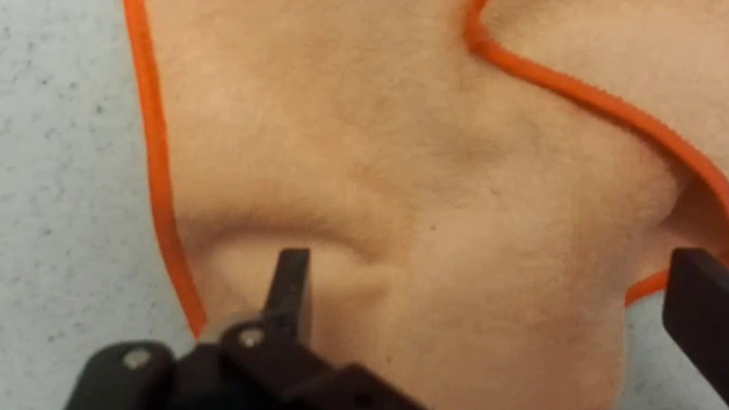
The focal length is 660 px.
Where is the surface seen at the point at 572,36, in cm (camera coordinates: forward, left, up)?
(18.8, -6.0, 4.8)

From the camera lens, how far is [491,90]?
0.192 meters

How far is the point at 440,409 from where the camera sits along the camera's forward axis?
19.0 cm

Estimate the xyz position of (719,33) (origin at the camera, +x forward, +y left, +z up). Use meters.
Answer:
(0.185, -0.100, 0.048)

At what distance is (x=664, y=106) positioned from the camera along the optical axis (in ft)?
0.581

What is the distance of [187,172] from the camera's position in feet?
0.577

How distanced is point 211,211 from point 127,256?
45 mm

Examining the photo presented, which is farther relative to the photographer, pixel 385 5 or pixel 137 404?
pixel 385 5

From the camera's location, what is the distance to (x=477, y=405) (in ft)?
0.616

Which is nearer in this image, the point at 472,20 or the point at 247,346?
the point at 247,346

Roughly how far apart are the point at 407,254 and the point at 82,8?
11.9cm

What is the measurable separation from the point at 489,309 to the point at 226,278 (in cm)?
7.9

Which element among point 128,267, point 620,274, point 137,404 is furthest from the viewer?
point 128,267

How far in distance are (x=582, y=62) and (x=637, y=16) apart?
22 millimetres

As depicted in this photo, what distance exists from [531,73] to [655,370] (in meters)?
0.117

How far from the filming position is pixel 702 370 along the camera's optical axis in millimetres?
145

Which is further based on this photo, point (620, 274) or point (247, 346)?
point (620, 274)

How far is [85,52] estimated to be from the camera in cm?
19.1

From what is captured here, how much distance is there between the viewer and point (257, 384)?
0.341ft

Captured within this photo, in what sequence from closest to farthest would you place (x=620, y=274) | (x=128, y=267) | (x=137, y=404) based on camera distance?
1. (x=137, y=404)
2. (x=620, y=274)
3. (x=128, y=267)

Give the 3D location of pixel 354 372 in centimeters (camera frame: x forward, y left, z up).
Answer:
(9.9, 0.1, -2.5)

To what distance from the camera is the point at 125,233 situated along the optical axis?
20.5 centimetres

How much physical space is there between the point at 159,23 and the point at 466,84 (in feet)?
0.296
